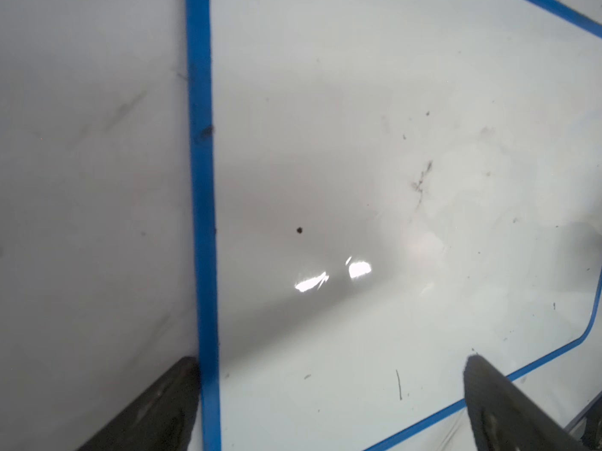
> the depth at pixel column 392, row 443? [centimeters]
Roughly 14.9 cm
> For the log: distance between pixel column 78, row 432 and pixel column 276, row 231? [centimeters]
Roughly 7.7 cm
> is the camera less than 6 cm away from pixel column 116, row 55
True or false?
False
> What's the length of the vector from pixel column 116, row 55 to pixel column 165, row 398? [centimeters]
Roughly 8.3 cm
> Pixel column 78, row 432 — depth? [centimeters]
Roughly 9.3 cm
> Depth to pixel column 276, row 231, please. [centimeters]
Roughly 10.0 cm
